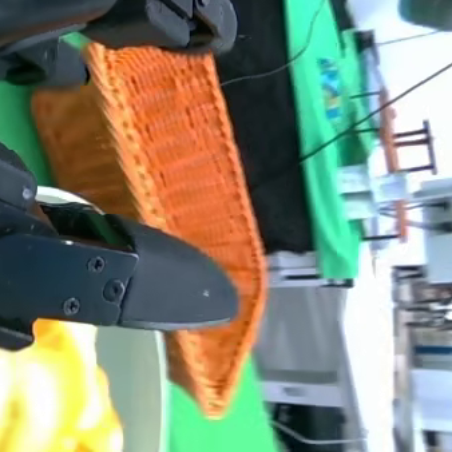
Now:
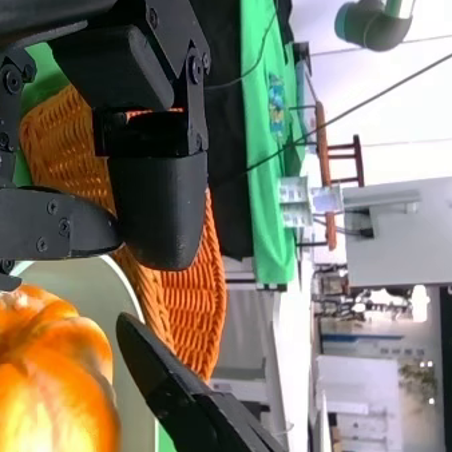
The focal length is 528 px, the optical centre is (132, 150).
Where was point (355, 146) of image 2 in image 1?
[425, 132]
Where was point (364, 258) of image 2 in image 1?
[446, 254]
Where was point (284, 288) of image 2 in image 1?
[350, 283]
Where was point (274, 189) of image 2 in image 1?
[333, 178]
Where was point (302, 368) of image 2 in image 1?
[379, 371]
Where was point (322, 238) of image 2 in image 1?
[392, 231]
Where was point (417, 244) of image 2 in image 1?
out of view
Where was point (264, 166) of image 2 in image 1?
[319, 154]
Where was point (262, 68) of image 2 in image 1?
[312, 52]
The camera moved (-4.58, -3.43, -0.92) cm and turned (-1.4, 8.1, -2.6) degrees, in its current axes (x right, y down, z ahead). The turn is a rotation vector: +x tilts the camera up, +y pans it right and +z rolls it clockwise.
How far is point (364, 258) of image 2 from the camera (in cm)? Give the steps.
In image 1: (446, 254)
Lens distortion: too large to triangulate
Depth by eye ≈ 136.1 cm
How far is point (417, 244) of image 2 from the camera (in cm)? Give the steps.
In image 1: out of view, so can't triangulate
Depth by eye ≈ 134.6 cm
